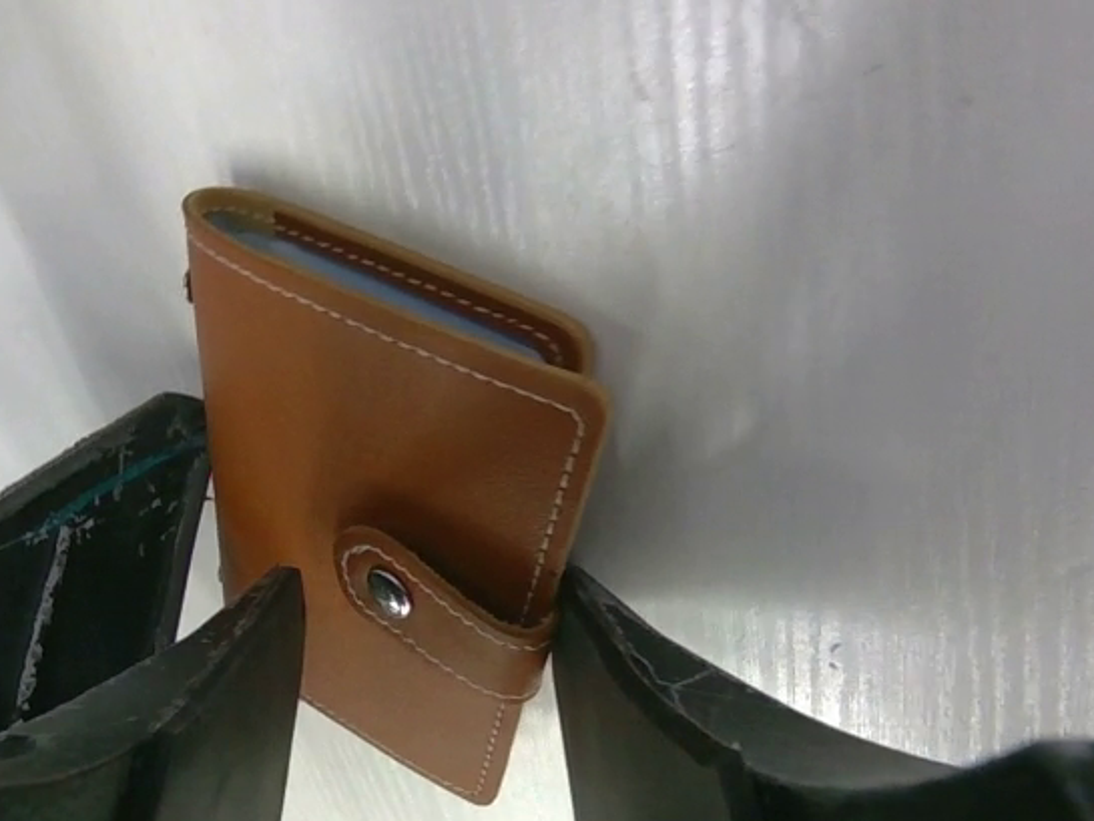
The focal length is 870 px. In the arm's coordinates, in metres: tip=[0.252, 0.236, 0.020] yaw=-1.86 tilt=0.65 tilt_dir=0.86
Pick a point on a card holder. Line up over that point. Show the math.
Card holder: at (392, 442)
Where the gripper would land: (423, 582)
Gap right in the image ≈ -0.005 m
Gap up in the image ≈ 0.028 m
Image right, in the arm's axes = (cos(yaw), sin(yaw)) = (cos(-1.86), sin(-1.86)) = (-0.285, -0.958)
Image up, in the arm's axes = (-sin(yaw), cos(yaw)) = (0.958, -0.285)
Move = gap right * image right + gap up * image up = -0.005 * (-0.285, -0.958) + 0.028 * (0.958, -0.285) = (0.028, -0.003) m
Goal = tip + move = (0.252, 0.236) + (0.028, -0.003) = (0.280, 0.233) m
Distance to move = sqrt(0.028^2 + (-0.003)^2) = 0.028 m
Lined up before the move (within 0.02 m)? 0.028 >= 0.02, so no
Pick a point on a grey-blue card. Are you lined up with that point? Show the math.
Grey-blue card: at (404, 300)
Where the gripper would land: (423, 582)
Gap right in the image ≈ -0.009 m
Gap up in the image ≈ 0.046 m
Image right, in the arm's axes = (cos(yaw), sin(yaw)) = (cos(-1.86), sin(-1.86)) = (-0.285, -0.958)
Image up, in the arm's axes = (-sin(yaw), cos(yaw)) = (0.958, -0.285)
Move = gap right * image right + gap up * image up = -0.009 * (-0.285, -0.958) + 0.046 * (0.958, -0.285) = (0.047, -0.004) m
Goal = tip + move = (0.252, 0.236) + (0.047, -0.004) = (0.299, 0.232) m
Distance to move = sqrt(0.047^2 + (-0.004)^2) = 0.047 m
Lined up (within 0.02 m)? 0.047 >= 0.02, so no
